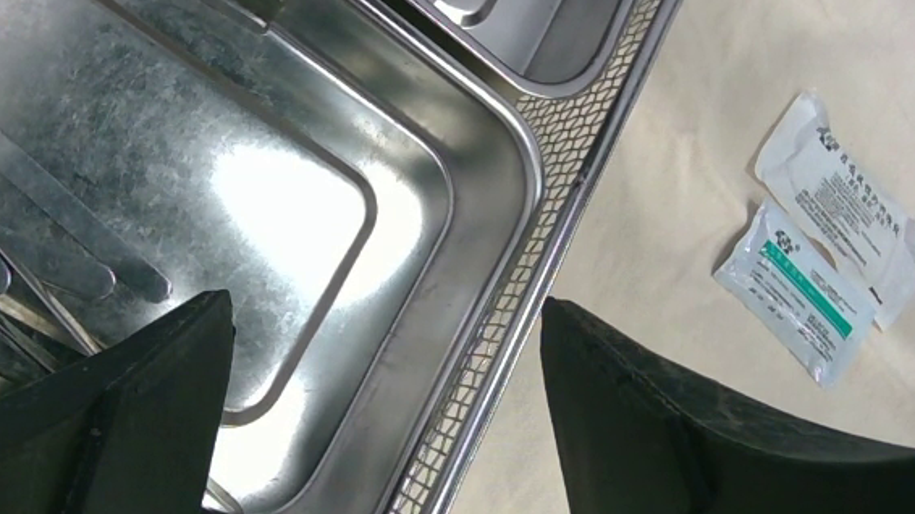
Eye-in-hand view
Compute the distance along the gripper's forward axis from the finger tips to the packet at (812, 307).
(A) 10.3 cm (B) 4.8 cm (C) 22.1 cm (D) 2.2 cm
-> (A) 10.3 cm
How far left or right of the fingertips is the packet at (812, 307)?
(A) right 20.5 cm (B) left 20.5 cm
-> (A) right 20.5 cm
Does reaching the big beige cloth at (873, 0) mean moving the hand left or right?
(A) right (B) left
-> (A) right
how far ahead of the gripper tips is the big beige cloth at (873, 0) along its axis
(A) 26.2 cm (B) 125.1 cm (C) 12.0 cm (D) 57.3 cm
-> (A) 26.2 cm
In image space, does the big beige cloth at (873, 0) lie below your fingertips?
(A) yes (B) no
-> (B) no
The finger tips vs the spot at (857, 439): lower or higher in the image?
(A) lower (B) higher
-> (B) higher
